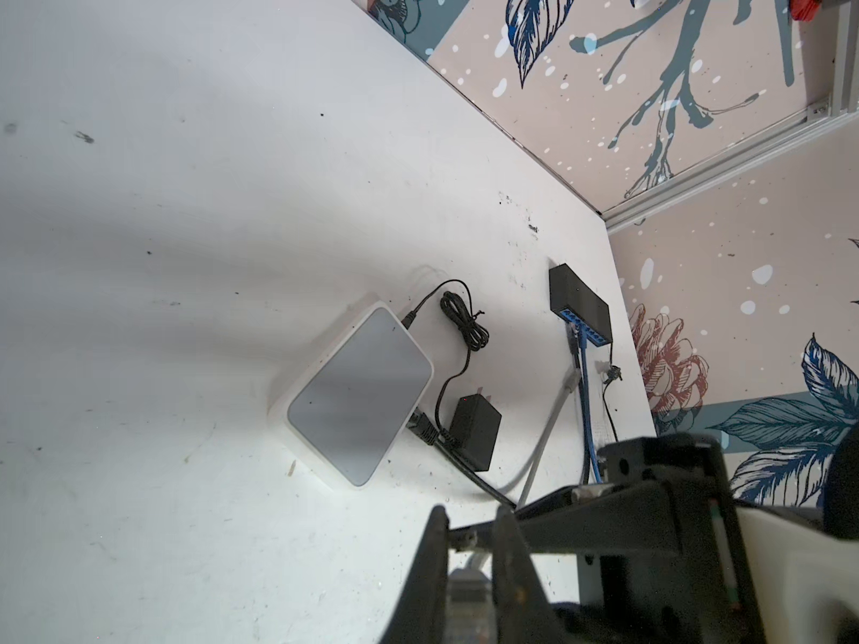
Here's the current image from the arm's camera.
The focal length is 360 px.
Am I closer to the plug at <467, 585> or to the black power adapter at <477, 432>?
The plug
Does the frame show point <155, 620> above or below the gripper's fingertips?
Below
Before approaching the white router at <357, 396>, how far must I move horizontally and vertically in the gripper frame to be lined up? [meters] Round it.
0.07 m to the left, 0.06 m down
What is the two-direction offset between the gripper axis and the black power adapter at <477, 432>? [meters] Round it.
0.01 m to the right, 0.13 m down
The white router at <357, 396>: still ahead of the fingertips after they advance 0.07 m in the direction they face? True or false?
True
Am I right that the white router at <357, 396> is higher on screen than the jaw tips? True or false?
True
